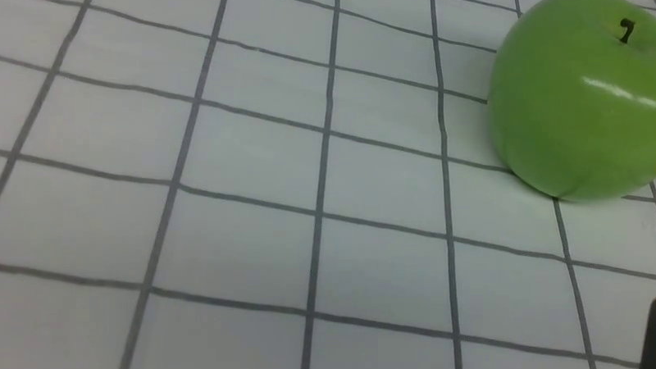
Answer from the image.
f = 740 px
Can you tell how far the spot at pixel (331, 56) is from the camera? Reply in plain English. Depth: 0.306 metres.
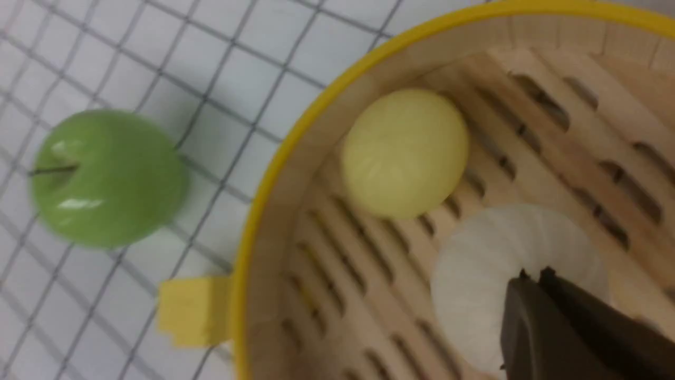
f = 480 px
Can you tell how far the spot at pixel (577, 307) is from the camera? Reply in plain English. Depth: 0.094 metres.
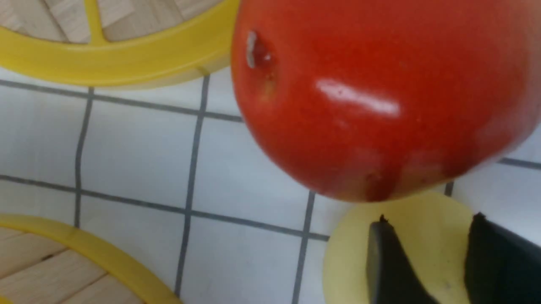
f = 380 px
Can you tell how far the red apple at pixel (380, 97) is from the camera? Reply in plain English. Depth: 0.082 metres.
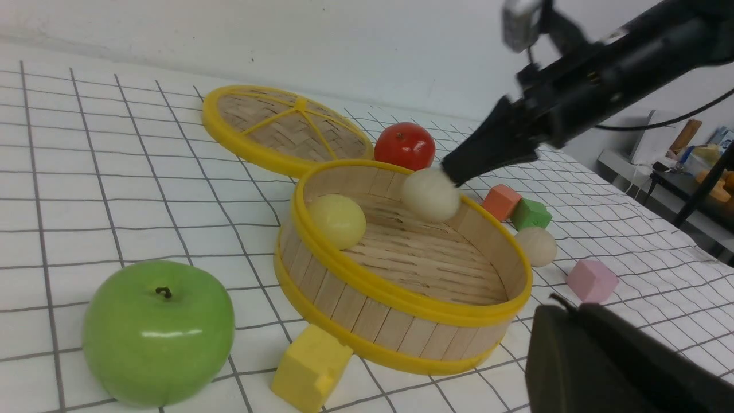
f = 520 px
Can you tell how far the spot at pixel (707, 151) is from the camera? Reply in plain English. Depth: 1.427 metres.
